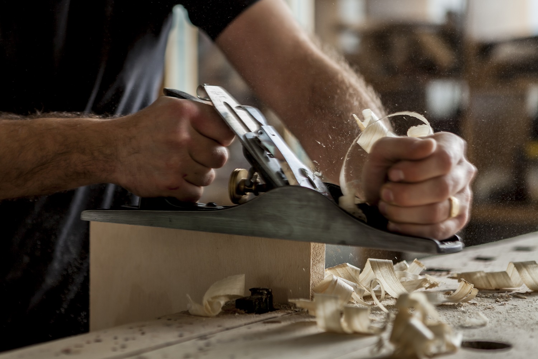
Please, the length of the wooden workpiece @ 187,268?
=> About 22.1 centimeters.
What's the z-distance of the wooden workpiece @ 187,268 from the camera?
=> About 71.3 centimeters.
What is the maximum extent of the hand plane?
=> About 33.6 centimeters.
